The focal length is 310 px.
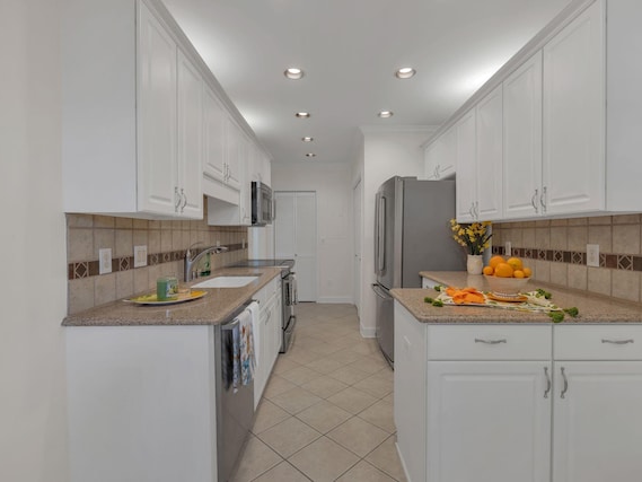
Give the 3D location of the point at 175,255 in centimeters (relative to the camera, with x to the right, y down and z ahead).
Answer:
(-106, 11, 229)

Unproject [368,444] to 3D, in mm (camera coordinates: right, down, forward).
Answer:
(287, 1217, 1856)

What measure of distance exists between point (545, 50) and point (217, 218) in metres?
2.61

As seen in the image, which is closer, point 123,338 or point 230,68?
point 123,338

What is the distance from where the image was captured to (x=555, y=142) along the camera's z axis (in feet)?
5.12

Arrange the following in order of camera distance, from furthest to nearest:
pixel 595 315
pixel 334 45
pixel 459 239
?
1. pixel 459 239
2. pixel 334 45
3. pixel 595 315

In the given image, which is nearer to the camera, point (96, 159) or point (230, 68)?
point (96, 159)

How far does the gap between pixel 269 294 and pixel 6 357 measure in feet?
5.14

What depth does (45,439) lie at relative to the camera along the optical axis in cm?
122

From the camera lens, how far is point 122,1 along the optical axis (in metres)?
1.30

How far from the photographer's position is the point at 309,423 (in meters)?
2.07

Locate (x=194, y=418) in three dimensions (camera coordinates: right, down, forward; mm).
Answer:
(-520, 733, 1299)

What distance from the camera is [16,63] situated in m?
1.13

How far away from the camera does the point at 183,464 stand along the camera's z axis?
1.30 meters

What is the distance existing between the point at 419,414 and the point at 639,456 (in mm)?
832

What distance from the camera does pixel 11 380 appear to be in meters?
1.10

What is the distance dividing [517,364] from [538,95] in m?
1.44

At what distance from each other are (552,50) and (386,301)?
2147 mm

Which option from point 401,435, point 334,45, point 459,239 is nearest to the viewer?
point 401,435

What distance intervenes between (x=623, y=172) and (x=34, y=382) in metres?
2.46

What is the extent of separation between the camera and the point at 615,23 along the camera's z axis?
1249 millimetres

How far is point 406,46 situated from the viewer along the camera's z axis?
204 centimetres
